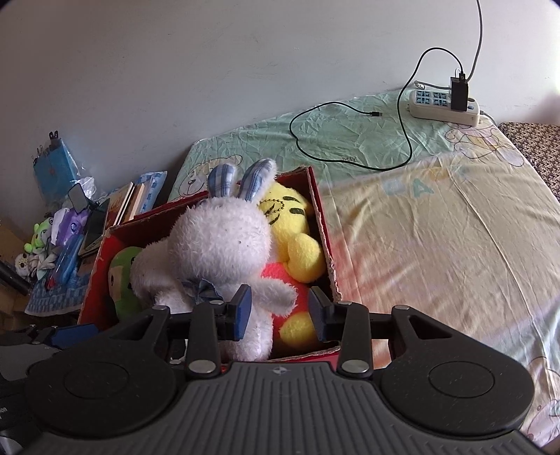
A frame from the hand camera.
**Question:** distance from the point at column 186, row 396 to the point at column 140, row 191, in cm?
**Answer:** approx. 69.1 cm

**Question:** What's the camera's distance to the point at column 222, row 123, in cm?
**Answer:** approx. 66.4 cm

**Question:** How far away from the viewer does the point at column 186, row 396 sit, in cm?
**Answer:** approx. 4.5 cm

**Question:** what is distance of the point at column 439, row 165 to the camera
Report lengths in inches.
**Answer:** approx. 15.0 in

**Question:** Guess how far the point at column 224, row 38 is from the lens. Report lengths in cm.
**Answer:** approx. 48.5 cm

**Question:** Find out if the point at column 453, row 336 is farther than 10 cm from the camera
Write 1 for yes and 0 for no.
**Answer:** 0

